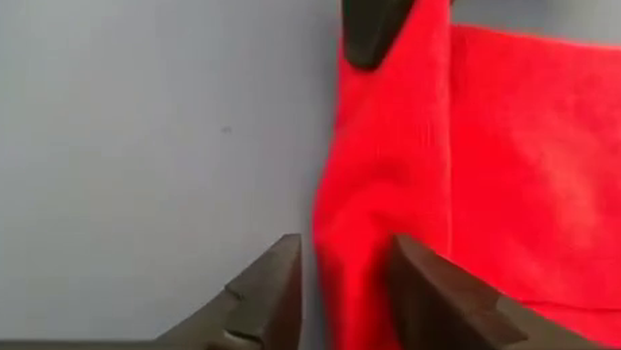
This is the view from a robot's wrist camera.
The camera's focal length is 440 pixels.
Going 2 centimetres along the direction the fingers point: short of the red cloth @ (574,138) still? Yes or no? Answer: yes
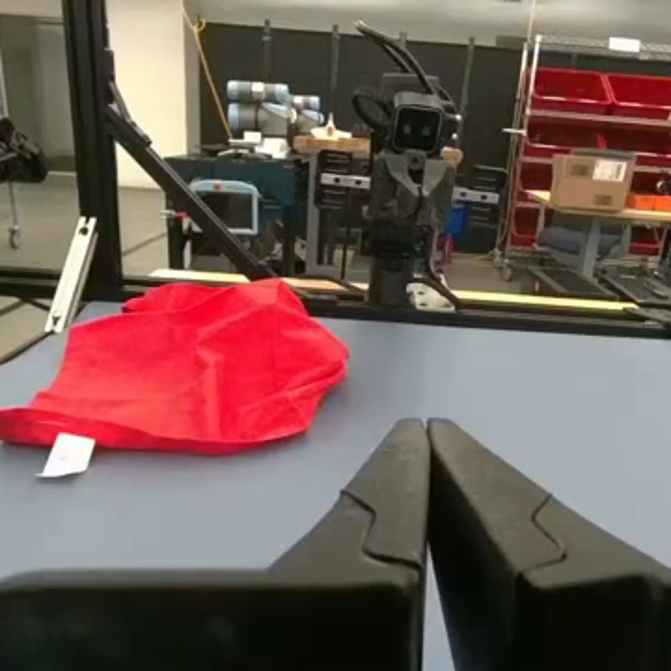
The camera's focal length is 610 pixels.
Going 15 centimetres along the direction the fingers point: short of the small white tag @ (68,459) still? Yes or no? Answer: yes
